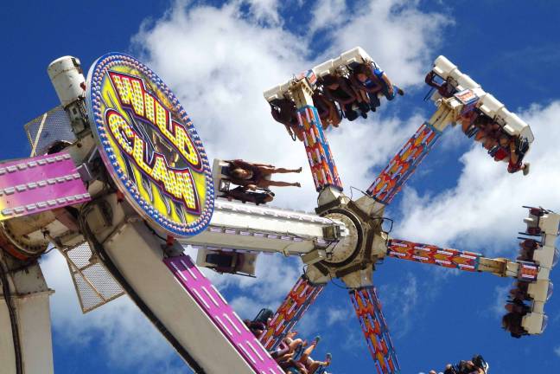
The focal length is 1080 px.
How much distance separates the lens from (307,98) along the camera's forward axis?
2816 cm

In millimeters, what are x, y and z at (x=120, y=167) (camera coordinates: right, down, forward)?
(-2475, -302, 16703)

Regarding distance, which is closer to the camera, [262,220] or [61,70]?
[61,70]

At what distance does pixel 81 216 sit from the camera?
17.4m

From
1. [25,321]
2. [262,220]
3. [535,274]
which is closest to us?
[25,321]

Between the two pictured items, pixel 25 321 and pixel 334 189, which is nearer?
pixel 25 321

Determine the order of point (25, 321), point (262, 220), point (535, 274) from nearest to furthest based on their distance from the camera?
point (25, 321), point (262, 220), point (535, 274)

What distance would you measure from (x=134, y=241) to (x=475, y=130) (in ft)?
43.4

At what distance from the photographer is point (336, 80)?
28.8 meters

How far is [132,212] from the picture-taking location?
696 inches

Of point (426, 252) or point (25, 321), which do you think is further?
point (426, 252)

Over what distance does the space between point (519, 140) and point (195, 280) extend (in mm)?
12732

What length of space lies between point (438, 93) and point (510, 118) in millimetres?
2092

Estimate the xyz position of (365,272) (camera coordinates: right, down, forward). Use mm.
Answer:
(2127, 2127, 26891)

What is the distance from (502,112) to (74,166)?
47.4ft

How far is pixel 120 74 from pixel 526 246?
13.2 meters

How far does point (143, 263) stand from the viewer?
17828 mm

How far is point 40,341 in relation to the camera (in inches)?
675

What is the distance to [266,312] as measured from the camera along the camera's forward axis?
89.8ft

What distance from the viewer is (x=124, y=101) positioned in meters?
17.7

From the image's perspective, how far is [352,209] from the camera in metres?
27.0

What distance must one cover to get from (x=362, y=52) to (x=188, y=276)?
12.0 metres

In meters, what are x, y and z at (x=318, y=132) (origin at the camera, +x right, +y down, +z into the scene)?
(1.00, -1.40, 27.89)
